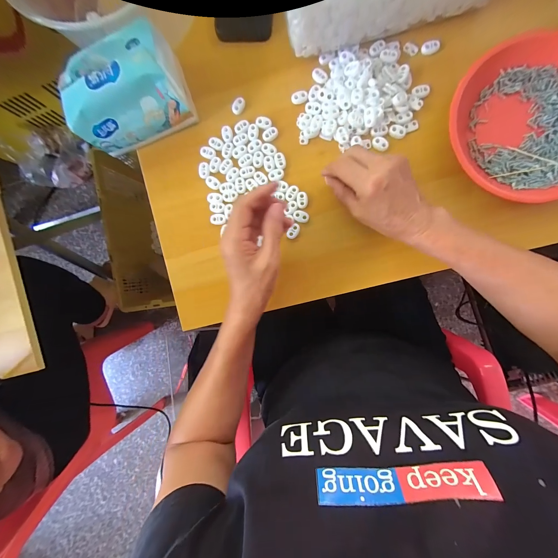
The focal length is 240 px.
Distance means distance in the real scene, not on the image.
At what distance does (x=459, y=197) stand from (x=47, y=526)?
5.845ft

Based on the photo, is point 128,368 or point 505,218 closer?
point 505,218

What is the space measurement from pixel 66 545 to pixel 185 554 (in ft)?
4.812

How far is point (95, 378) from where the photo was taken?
24.43 inches

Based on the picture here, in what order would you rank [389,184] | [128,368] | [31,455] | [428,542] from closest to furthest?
1. [428,542]
2. [389,184]
3. [31,455]
4. [128,368]

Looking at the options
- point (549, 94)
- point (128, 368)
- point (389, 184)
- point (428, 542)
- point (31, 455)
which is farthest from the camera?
point (128, 368)

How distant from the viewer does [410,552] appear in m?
0.131

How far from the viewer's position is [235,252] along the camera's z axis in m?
0.247

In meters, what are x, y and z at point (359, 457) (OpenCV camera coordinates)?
(0.060, 0.134, 0.179)

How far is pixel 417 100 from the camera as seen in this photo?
31.3 cm

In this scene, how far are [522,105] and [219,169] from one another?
40.8cm

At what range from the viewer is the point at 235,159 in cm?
34.0

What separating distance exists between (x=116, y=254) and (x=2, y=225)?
312 mm

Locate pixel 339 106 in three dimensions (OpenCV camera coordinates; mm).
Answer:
(80, -229, 317)

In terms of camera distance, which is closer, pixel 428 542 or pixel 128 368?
pixel 428 542

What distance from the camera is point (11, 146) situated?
0.754m

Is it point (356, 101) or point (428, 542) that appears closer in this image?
point (428, 542)

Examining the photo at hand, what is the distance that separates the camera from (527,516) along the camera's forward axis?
132 millimetres

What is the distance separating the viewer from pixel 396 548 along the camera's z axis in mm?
134

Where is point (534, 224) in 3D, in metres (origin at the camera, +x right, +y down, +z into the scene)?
(0.367, -0.078, 0.343)

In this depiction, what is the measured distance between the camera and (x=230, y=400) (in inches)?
11.97

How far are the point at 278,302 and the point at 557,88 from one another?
44.7 cm

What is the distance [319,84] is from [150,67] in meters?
0.211
